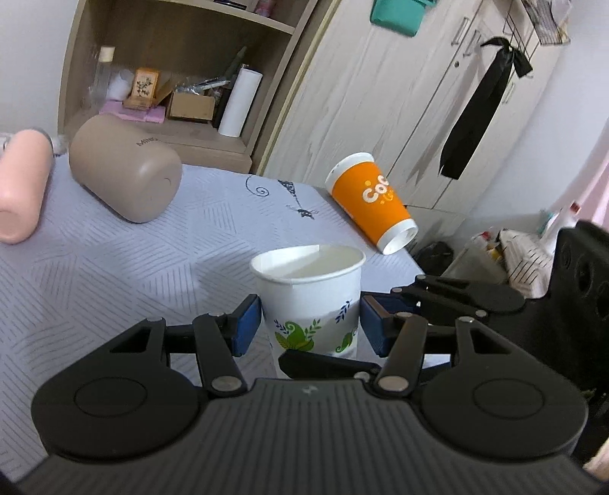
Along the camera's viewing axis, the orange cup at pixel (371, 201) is 36.9 centimetres out.
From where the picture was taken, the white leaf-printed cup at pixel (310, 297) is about 12.4 centimetres away.
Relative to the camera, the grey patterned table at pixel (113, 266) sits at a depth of 18.5 centimetres.
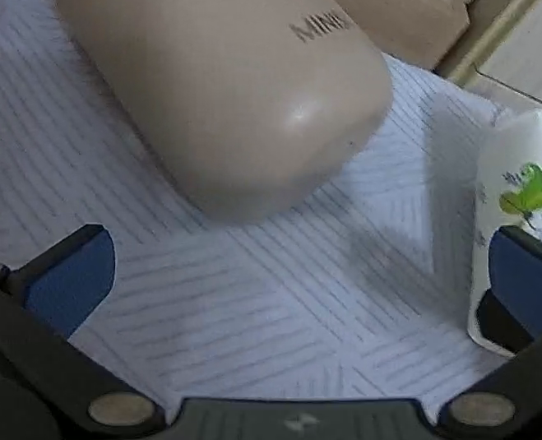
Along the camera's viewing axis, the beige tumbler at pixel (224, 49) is 16.2 centimetres out.
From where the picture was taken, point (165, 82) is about 17.1 centimetres away.
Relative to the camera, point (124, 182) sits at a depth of 20.1 centimetres.
